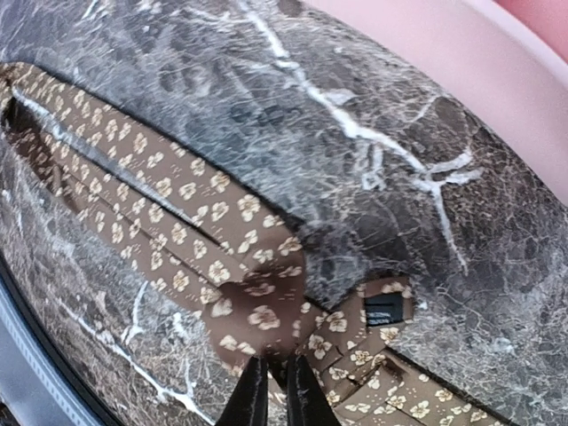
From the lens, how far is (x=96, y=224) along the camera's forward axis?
0.199m

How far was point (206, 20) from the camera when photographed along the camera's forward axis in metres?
0.152

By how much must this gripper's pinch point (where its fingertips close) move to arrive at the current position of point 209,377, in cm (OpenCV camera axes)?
(-4.5, 5.8, 8.8)

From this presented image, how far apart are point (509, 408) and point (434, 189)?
146 mm

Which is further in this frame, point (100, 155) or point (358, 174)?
point (100, 155)

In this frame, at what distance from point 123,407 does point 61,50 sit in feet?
1.107

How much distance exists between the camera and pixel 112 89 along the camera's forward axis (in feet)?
0.593

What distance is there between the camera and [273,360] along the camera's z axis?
89 millimetres

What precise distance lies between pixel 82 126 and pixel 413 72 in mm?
223

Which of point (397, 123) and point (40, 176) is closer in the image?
point (397, 123)

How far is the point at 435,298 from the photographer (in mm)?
131

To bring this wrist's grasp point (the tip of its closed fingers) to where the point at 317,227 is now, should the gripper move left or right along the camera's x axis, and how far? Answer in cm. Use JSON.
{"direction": "right", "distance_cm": 2.0}

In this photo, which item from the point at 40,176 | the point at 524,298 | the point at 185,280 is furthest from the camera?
the point at 40,176

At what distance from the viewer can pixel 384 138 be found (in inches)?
5.15

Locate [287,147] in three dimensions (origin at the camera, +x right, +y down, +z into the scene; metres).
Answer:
(0.006, -0.032, 0.146)

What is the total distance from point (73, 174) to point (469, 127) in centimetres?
26.4

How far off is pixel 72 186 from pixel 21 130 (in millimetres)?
108

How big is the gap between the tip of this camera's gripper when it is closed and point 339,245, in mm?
69

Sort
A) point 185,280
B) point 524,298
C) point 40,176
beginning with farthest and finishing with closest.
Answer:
1. point 40,176
2. point 185,280
3. point 524,298

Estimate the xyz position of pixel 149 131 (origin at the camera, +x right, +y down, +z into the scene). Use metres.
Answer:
(-0.078, -0.050, 0.172)

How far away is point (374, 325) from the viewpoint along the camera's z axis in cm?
13.6

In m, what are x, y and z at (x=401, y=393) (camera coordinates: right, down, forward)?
(0.070, 0.101, 0.140)

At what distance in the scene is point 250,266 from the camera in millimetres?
156

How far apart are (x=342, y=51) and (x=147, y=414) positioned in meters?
0.307

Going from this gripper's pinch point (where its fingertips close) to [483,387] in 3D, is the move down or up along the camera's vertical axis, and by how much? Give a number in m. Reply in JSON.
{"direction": "down", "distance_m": 0.046}

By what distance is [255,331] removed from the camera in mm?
94

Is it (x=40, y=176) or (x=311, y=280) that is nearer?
(x=311, y=280)
